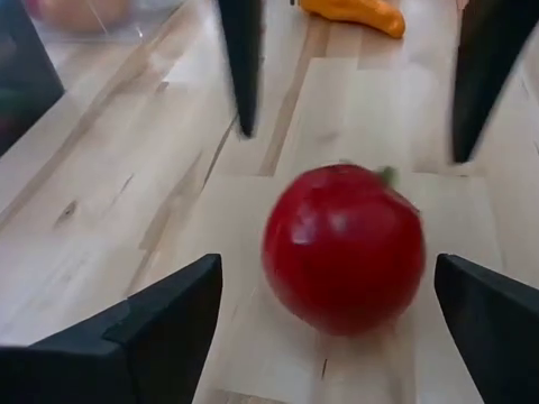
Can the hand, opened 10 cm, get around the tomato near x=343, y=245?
Yes.
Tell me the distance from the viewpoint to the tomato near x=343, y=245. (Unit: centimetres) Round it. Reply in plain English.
12 cm.
